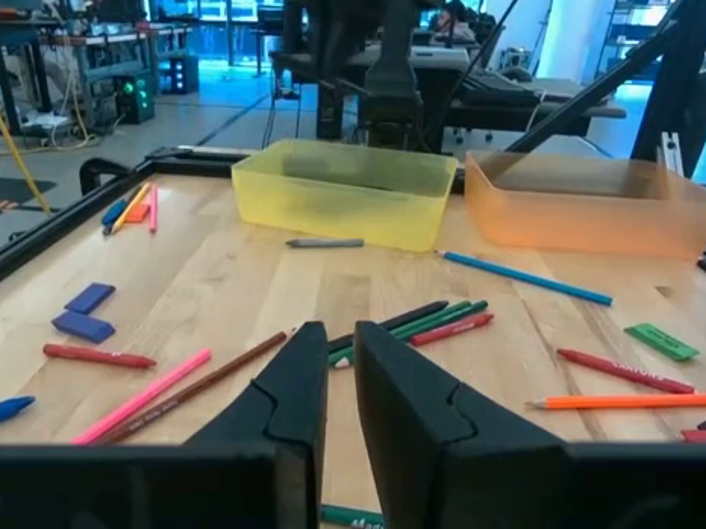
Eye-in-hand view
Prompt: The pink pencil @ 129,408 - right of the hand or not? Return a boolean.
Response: false

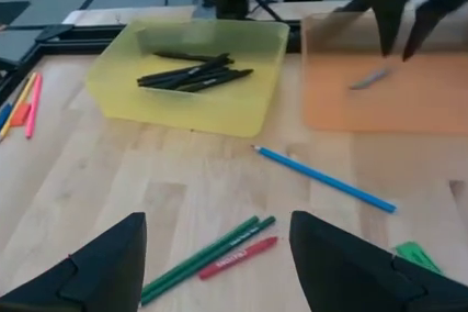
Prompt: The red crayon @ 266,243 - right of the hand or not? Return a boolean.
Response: true

